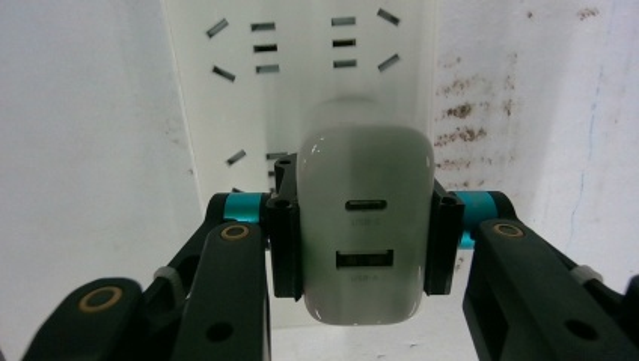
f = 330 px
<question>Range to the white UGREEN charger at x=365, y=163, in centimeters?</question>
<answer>~7.8 centimeters</answer>
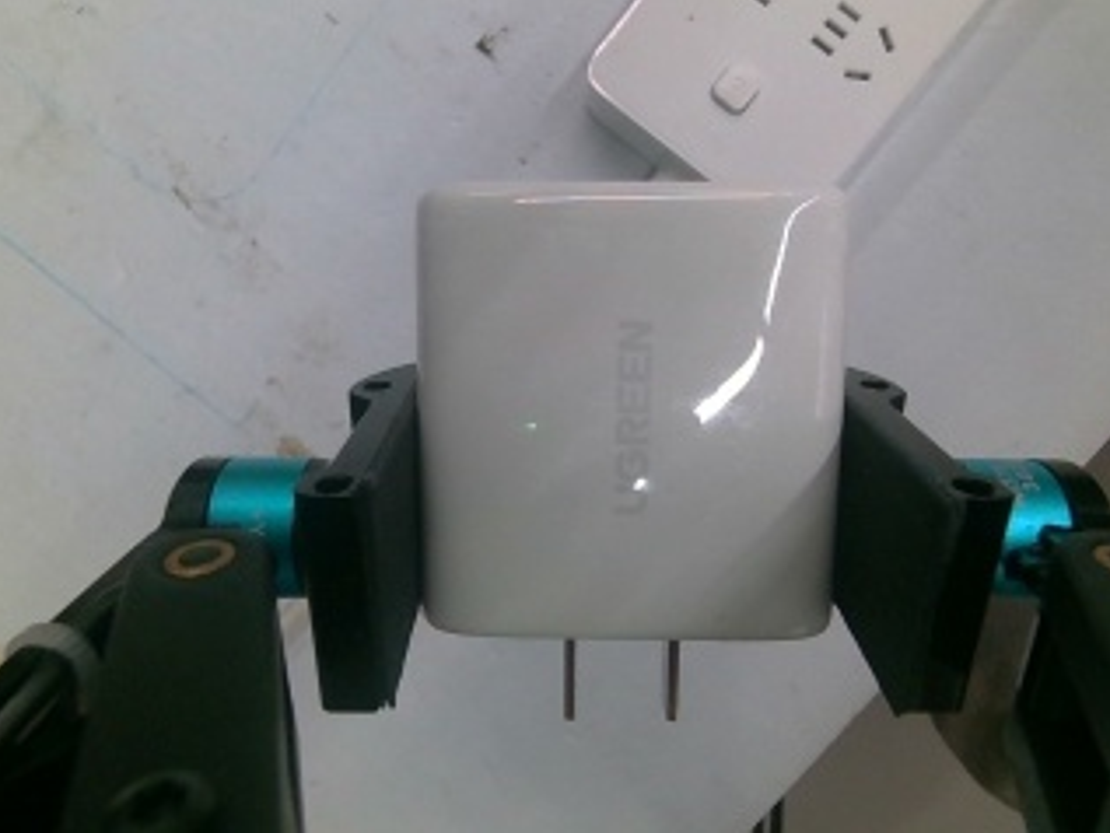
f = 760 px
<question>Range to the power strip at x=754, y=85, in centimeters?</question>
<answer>~23.4 centimeters</answer>
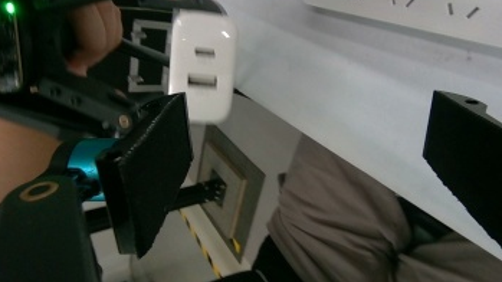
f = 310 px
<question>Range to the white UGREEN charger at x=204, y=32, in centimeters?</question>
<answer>~13.6 centimeters</answer>
